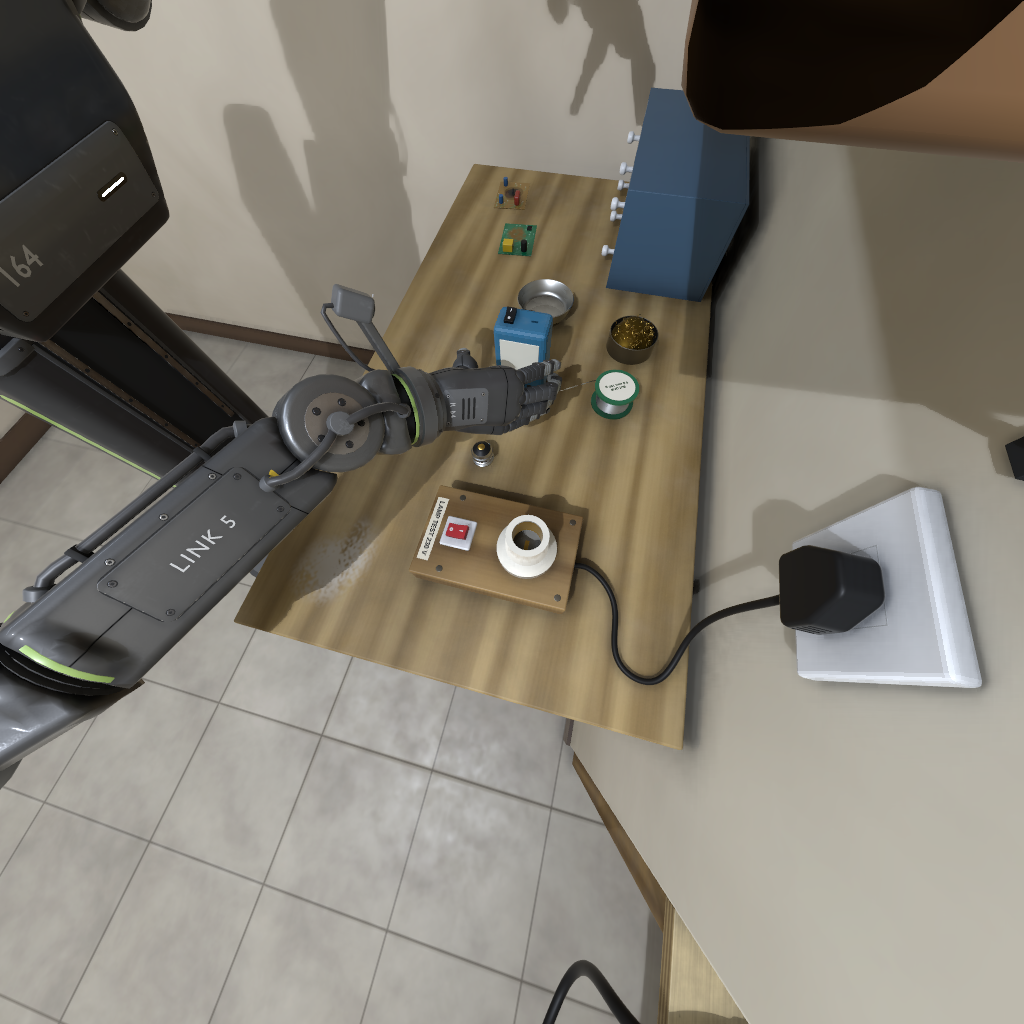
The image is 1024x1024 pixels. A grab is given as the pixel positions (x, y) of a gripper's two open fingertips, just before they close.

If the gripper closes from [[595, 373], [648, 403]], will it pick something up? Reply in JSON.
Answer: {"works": true}

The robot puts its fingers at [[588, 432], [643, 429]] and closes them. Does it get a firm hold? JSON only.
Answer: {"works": false, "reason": "misses"}

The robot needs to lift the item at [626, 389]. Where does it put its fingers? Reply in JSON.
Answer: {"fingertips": [[584, 391], [640, 407]]}

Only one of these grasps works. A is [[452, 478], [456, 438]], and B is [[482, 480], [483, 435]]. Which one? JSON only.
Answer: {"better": "B", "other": "misses"}

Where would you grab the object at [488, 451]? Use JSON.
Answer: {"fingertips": [[464, 459], [501, 455]]}

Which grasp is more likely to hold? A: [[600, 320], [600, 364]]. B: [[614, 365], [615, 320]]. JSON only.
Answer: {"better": "B", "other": "slips"}

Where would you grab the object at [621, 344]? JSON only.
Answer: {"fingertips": [[600, 336], [660, 351]]}

